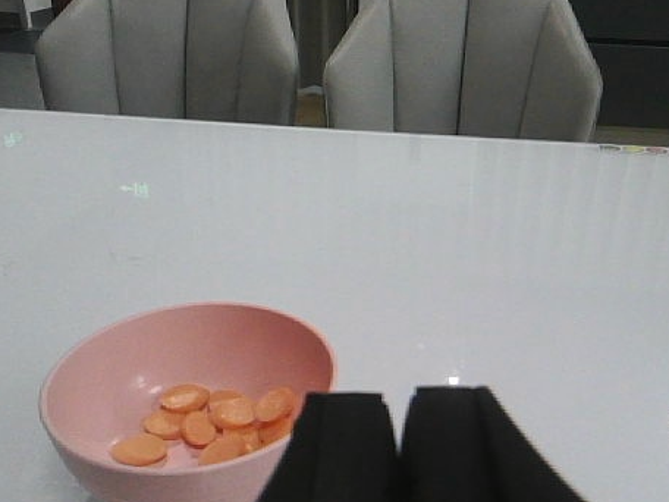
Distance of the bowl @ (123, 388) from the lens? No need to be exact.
37 centimetres

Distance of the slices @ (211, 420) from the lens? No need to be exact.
37 centimetres

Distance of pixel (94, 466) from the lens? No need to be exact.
28 centimetres

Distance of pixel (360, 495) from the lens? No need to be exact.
9 centimetres

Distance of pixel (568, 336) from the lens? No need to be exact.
50 centimetres

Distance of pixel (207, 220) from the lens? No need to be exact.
67 centimetres

